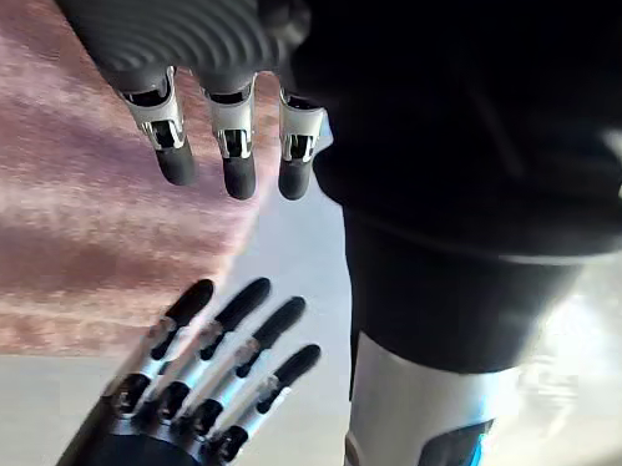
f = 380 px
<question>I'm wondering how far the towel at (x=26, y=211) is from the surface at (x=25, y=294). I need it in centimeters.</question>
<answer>7.3 centimetres</answer>
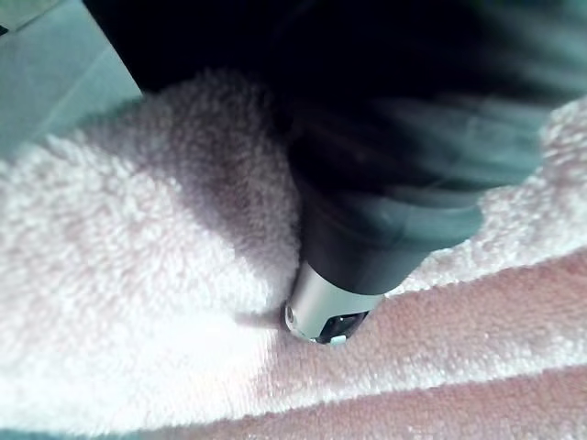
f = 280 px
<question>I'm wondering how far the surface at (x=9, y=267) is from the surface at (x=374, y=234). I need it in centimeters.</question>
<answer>10.6 centimetres</answer>
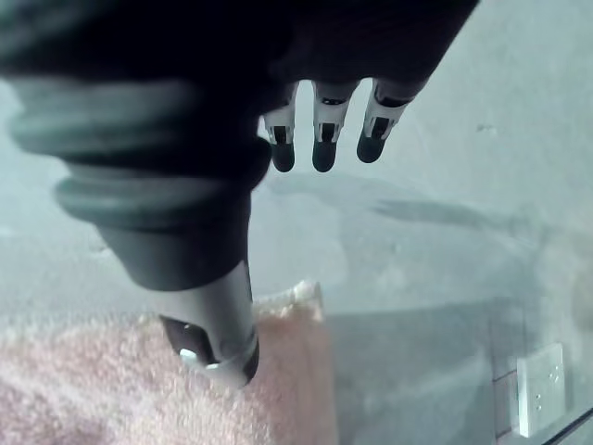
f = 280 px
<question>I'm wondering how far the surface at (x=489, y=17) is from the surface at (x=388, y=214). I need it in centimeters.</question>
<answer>30.4 centimetres</answer>
